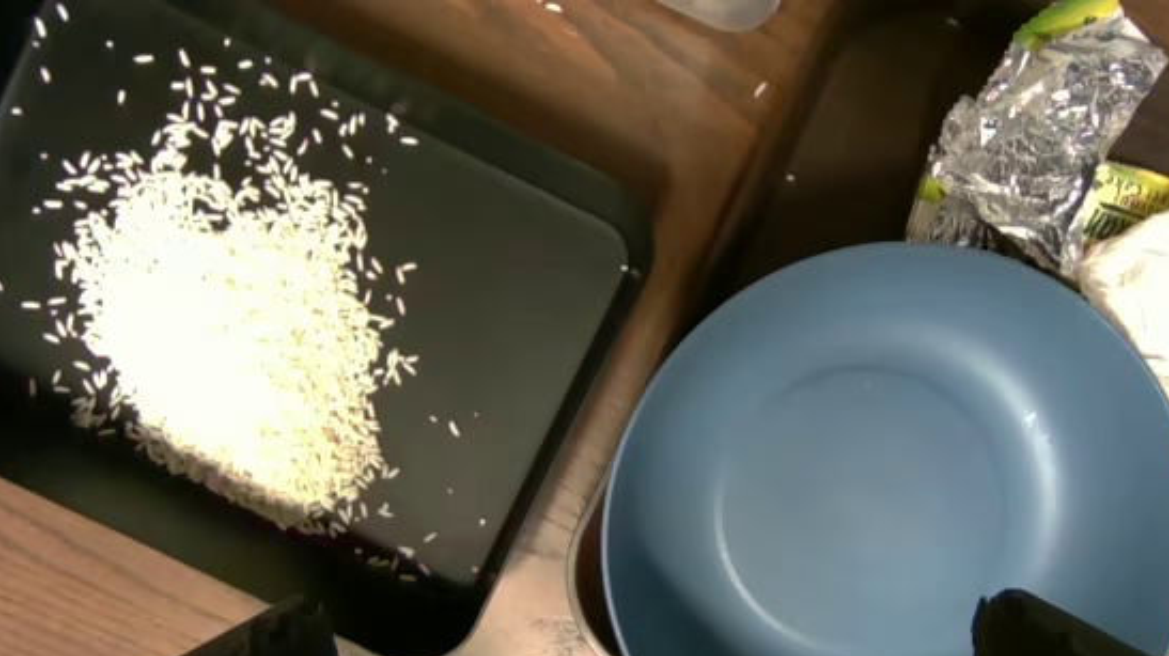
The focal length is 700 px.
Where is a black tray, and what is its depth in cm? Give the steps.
Position in the image: (520, 227)
Edge pixels: (137, 540), (363, 58)
Size in pixels = √((363 − 137)² + (540 − 58)²) = 532 px
Physical size ≈ 20.0 cm
Depth = focal length × physical size / size in pixels = 700 × 20.0 / 532 = 26.3 cm
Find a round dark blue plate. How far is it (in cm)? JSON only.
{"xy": [905, 451], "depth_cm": 27.7}
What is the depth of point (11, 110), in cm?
26.7
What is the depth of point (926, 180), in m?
0.25
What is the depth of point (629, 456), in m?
0.23
